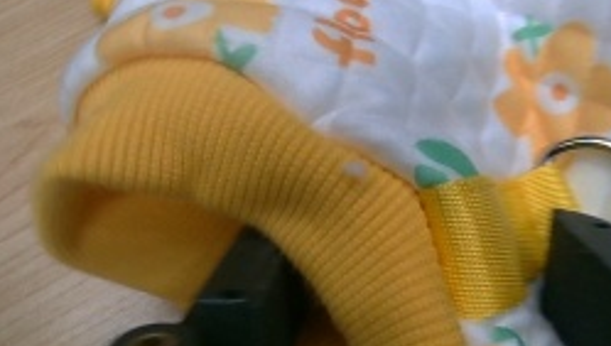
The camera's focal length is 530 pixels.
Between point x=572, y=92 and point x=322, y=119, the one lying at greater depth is point x=572, y=92.
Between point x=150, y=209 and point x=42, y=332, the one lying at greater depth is point x=42, y=332.
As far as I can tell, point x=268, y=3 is 3.4 inches from the camera.
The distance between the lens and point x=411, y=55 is 3.4 inches.
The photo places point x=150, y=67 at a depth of 3.3 inches.
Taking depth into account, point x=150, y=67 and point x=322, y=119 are 1.1 inches apart.
